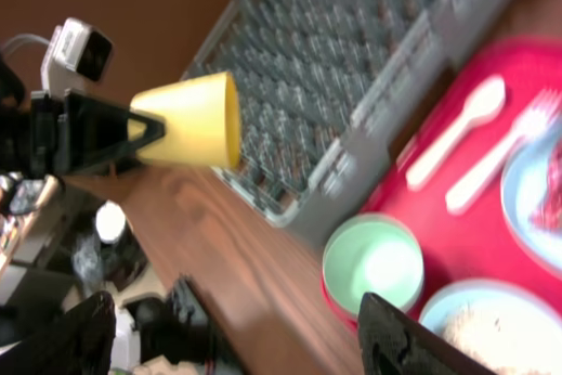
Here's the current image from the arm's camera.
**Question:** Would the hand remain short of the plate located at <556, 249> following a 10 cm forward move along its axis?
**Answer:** Yes.

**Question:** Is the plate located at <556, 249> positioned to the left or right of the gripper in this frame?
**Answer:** Right.

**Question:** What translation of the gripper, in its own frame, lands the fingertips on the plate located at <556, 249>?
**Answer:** 30.7 cm right; 13.0 cm down; 20.7 cm forward.

